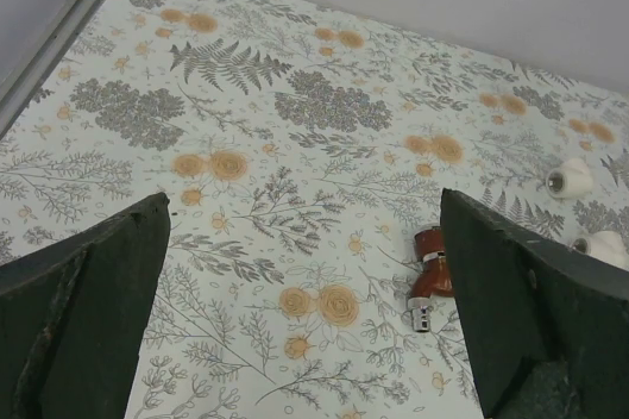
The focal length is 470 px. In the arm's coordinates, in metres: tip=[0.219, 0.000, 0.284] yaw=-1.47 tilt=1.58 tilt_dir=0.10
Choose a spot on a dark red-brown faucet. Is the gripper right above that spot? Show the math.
Dark red-brown faucet: pixel (434, 281)
Going straight down, the gripper lands at: (217, 404)
Error right in the image ≈ 0.189 m
Error up in the image ≈ 0.110 m
Image right, in the arm's axes = (cos(yaw), sin(yaw)) = (cos(-1.47), sin(-1.47)) = (0.101, -0.995)
Image up, in the arm's axes = (-sin(yaw), cos(yaw)) = (0.995, 0.101)
Move = error right × image right + error up × image up = 0.189 × (0.101, -0.995) + 0.110 × (0.995, 0.101) = (0.129, -0.177) m
New position = tip + move = (0.219, 0.000) + (0.129, -0.177) = (0.348, -0.177) m
Length of the move = √(0.129² + (-0.177)²) = 0.219 m
Lined up (within 0.02 m)? 0.219 ≥ 0.02, so no
